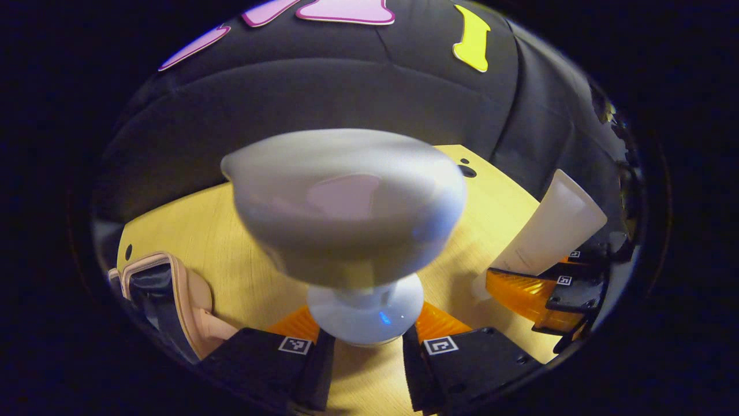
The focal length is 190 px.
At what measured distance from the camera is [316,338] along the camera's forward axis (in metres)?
0.072

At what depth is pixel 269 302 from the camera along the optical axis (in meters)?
0.157

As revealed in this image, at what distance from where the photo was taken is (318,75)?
0.238m

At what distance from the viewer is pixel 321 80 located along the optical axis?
250mm

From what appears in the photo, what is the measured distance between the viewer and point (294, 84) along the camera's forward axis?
23.4 centimetres

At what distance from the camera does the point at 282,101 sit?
25.4 centimetres

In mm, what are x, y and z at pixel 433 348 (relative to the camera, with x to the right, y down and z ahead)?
(28, 72, 61)

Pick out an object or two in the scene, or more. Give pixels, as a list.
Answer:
- pump bottle (346,231)

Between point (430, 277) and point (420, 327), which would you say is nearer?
point (420, 327)

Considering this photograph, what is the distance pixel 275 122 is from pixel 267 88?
0.087 meters

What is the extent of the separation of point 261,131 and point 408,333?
40.0 centimetres

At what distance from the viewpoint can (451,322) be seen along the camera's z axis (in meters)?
0.085

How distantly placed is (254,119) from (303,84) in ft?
0.386

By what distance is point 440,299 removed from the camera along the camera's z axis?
18.6 centimetres

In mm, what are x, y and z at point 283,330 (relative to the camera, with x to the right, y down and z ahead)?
(-51, 75, 75)

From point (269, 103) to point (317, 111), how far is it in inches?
3.94

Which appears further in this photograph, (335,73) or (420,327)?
(335,73)
